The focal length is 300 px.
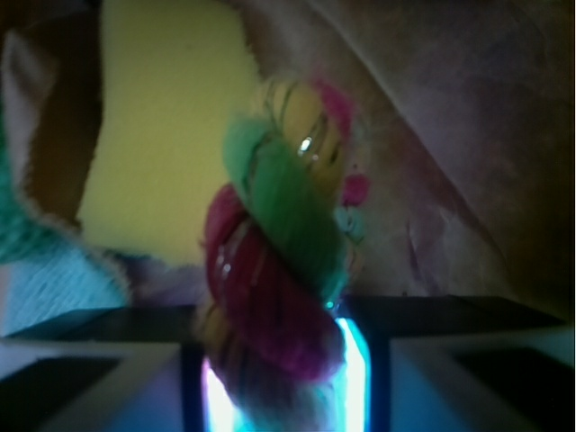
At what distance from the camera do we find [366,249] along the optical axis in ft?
0.285

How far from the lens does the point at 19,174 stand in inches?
2.20

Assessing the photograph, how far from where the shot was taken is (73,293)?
7.4 cm

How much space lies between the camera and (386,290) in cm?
8.7

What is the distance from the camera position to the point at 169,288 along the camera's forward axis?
0.262 feet

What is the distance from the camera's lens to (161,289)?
79 millimetres
